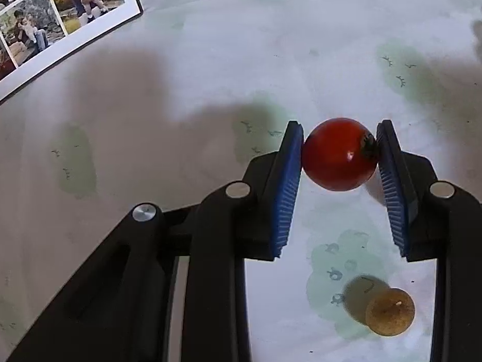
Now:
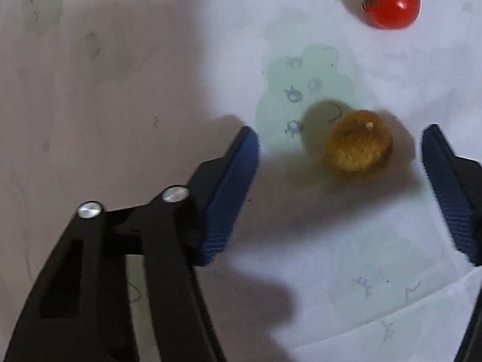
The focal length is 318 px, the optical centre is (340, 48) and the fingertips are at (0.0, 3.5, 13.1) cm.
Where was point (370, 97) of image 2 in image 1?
[395, 269]
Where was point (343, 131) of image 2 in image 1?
[380, 309]
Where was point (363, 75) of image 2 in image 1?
[388, 252]
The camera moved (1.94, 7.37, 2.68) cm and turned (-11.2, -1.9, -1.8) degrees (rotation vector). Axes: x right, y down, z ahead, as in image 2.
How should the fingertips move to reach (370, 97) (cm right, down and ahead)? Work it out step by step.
Same point in image 1: (395, 269)
Lens distortion: too large to triangulate
Depth by eye ≈ 14.0 cm
Right of the camera = (x − centre x) × depth ÷ focal length = (370 − 340) × 14.0 ÷ 318 = 1.3 cm
Down from the camera = (y − centre y) × depth ÷ focal length = (97 − 48) × 14.0 ÷ 318 = 2.2 cm
Offset = (right, down, depth) − fingertips = (1.3, 2.2, 14.0) − (0.0, 3.5, 13.1) = (1.3, -1.3, 0.9) cm
Is that point where the fingertips would close? maybe
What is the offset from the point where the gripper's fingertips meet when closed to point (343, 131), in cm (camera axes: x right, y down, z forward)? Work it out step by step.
Same point in image 1: (380, 309)
Lens distortion: too large to triangulate
Depth by eye ≈ 11.1 cm
Right of the camera = (x − centre x) × depth ÷ focal length = (343 − 340) × 11.1 ÷ 318 = 0.1 cm
Down from the camera = (y − centre y) × depth ÷ focal length = (131 − 48) × 11.1 ÷ 318 = 2.9 cm
Offset = (right, down, depth) − fingertips = (0.1, 2.9, 11.1) − (0.0, 3.5, 13.1) = (0.1, -0.6, -2.0) cm
Is that point where the fingertips would close? maybe
